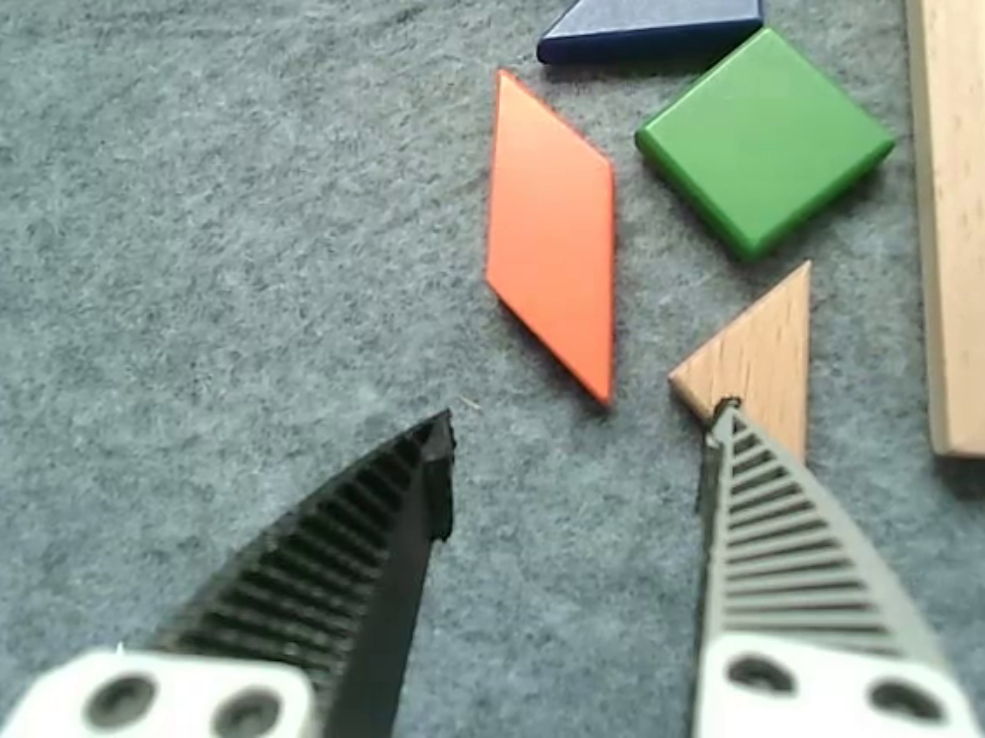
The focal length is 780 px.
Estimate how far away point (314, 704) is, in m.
0.073
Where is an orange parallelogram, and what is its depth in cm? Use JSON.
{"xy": [549, 258], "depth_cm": 15.7}
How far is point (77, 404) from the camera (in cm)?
18.3
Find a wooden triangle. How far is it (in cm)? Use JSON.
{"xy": [754, 362], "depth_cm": 14.6}
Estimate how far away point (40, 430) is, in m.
0.184
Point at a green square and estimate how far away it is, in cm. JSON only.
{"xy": [766, 138], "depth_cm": 15.4}
